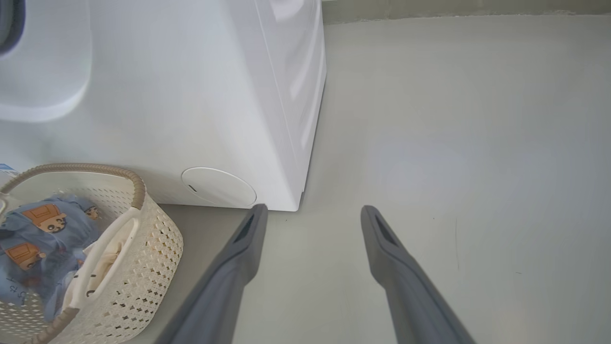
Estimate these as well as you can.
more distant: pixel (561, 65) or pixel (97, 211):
pixel (561, 65)
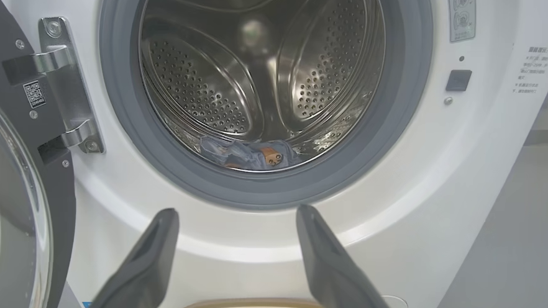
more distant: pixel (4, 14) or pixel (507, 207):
pixel (507, 207)
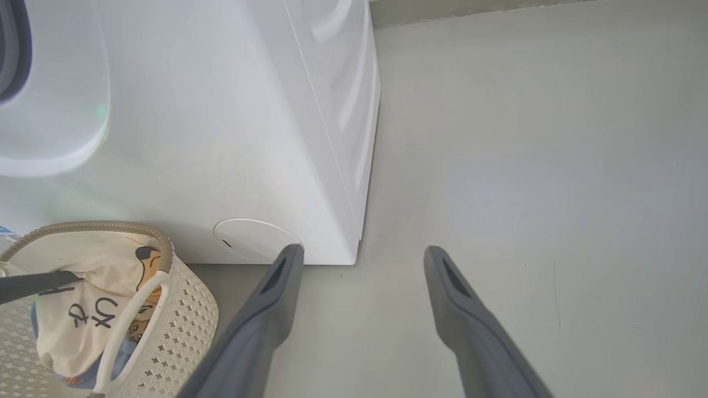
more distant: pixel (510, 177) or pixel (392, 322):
pixel (510, 177)
